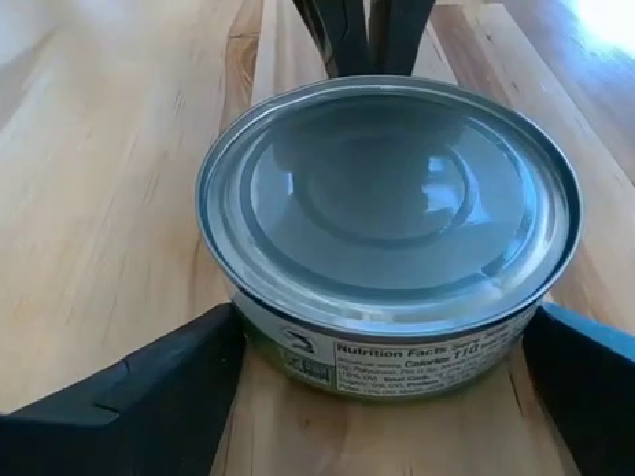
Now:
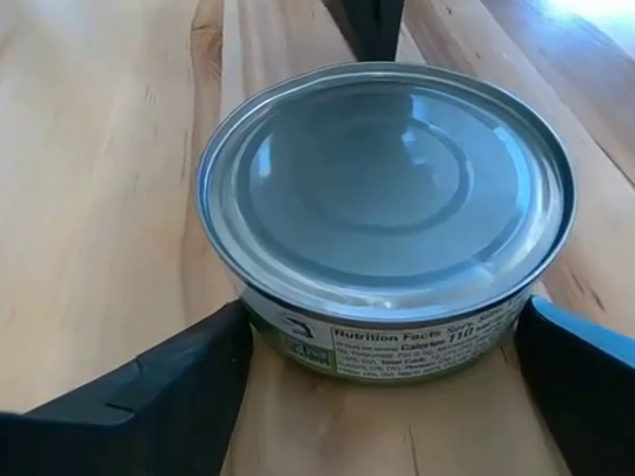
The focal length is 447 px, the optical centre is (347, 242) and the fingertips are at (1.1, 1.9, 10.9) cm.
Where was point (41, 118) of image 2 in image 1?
[72, 115]
